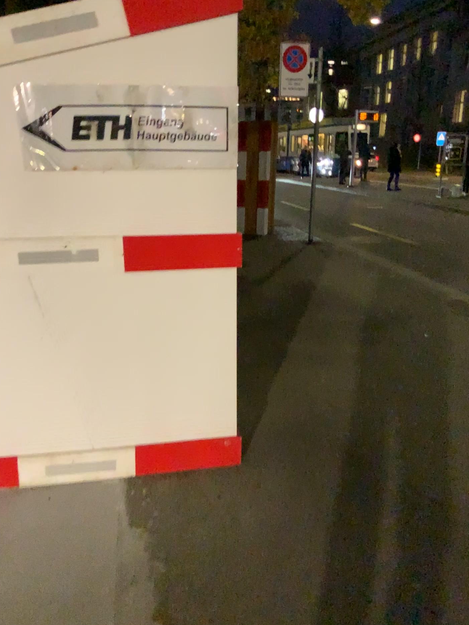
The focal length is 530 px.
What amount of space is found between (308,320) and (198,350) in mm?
2428

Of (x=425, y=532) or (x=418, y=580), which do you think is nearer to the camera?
(x=418, y=580)

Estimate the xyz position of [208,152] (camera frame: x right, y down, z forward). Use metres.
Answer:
(-0.11, -0.64, 2.11)

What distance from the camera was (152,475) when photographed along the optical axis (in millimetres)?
2420

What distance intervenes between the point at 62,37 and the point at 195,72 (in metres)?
0.49

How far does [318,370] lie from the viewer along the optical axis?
3.66 metres

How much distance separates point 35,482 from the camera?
2332 millimetres

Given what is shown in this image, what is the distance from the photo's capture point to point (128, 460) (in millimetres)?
2410

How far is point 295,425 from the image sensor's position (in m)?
2.91

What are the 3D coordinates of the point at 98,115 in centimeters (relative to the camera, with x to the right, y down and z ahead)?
(-51, -73, 195)

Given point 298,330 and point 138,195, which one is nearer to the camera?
point 138,195

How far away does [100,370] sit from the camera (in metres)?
2.27

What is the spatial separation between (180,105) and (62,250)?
73 cm

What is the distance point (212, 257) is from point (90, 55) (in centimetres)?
89

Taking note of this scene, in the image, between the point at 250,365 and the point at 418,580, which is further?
the point at 250,365

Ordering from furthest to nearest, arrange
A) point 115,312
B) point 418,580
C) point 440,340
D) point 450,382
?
point 440,340
point 450,382
point 115,312
point 418,580

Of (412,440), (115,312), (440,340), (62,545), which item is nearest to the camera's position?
(62,545)

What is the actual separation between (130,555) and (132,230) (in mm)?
1239

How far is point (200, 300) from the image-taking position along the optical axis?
2.28 m

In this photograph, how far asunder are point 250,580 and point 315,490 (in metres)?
0.61

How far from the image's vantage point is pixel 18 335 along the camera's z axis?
2144mm

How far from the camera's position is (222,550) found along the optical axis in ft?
6.46

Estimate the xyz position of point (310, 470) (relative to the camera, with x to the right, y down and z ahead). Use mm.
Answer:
(358, 742, 2494)
